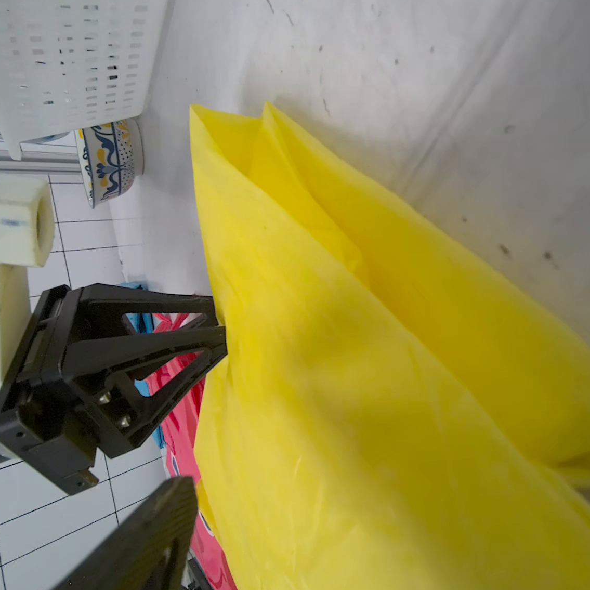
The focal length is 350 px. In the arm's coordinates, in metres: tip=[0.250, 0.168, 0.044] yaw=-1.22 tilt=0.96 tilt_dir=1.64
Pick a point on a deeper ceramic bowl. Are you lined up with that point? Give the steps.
Deeper ceramic bowl: at (110, 153)
Going straight down, the gripper lands at: (409, 454)
Error right in the picture ≈ -0.365 m
Error up in the picture ≈ 0.122 m
Picture right, in the arm's axes = (cos(yaw), sin(yaw)) = (cos(-1.22), sin(-1.22)) = (0.344, -0.939)
Picture up, in the arm's axes = (-sin(yaw), cos(yaw)) = (0.939, 0.344)
Move = error right × picture right + error up × picture up = -0.365 × (0.344, -0.939) + 0.122 × (0.939, 0.344) = (-0.011, 0.385) m
New position = tip + move = (0.250, 0.168) + (-0.011, 0.385) = (0.239, 0.553) m
Distance to move = √((-0.011)² + 0.385²) = 0.385 m
Lined up (within 0.02 m)? 0.385 ≥ 0.02, so no
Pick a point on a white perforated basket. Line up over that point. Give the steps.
White perforated basket: at (59, 44)
Going straight down, the gripper lands at: (409, 454)
Error right in the picture ≈ -0.230 m
Error up in the picture ≈ 0.163 m
Picture right, in the arm's axes = (cos(yaw), sin(yaw)) = (cos(-1.22), sin(-1.22)) = (0.344, -0.939)
Picture up, in the arm's axes = (-sin(yaw), cos(yaw)) = (0.939, 0.344)
Move = error right × picture right + error up × picture up = -0.230 × (0.344, -0.939) + 0.163 × (0.939, 0.344) = (0.074, 0.272) m
New position = tip + move = (0.250, 0.168) + (0.074, 0.272) = (0.324, 0.440) m
Distance to move = √(0.074² + 0.272²) = 0.282 m
Lined up before moving (within 0.02 m)? 0.282 ≥ 0.02, so no
